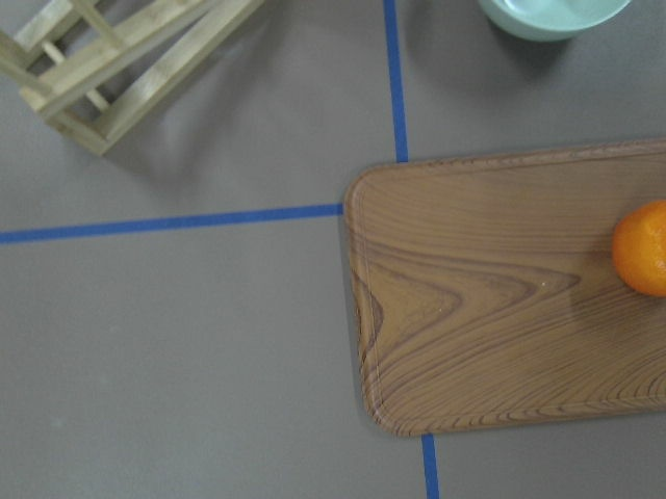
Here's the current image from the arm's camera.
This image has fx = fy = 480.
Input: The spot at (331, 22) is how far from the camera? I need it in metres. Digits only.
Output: 0.419
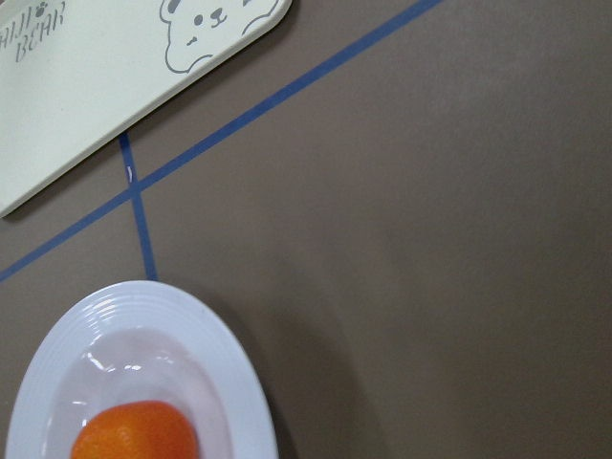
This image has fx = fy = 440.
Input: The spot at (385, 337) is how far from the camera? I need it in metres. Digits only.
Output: 0.248
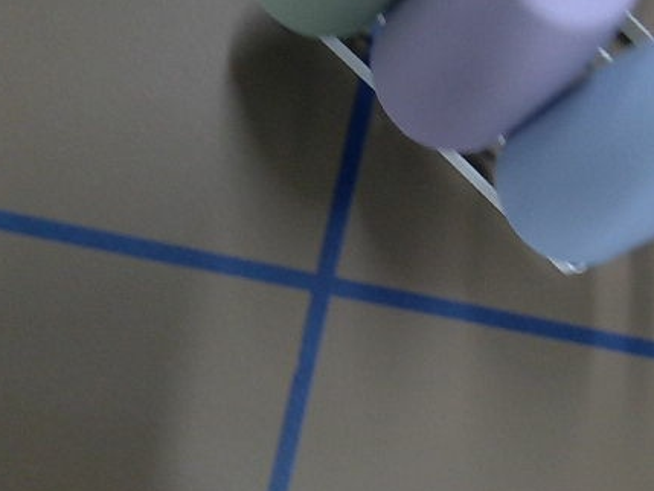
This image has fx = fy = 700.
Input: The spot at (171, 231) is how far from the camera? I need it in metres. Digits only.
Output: 0.363
